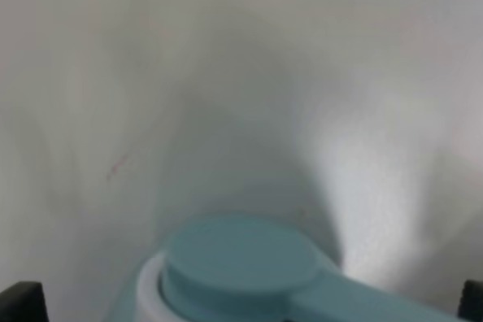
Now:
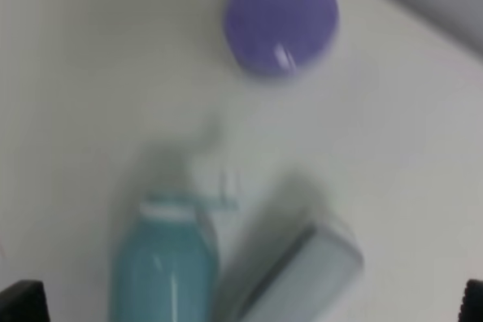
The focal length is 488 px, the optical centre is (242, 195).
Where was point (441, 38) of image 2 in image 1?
out of view
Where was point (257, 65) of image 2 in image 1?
out of view
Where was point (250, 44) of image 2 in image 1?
out of view
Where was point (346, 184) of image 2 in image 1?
out of view
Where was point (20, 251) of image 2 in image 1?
out of view
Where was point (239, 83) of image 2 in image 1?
out of view
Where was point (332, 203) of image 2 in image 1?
out of view
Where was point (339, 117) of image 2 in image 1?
out of view
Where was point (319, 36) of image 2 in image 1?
out of view
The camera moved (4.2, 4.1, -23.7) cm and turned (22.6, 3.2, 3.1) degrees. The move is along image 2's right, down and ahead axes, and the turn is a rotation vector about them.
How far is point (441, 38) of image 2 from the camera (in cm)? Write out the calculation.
In image 1: out of view, so can't triangulate
Depth by eye ≈ 38.5 cm
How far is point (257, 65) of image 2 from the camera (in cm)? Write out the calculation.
In image 1: out of view, so can't triangulate
Depth by eye ≈ 34.7 cm
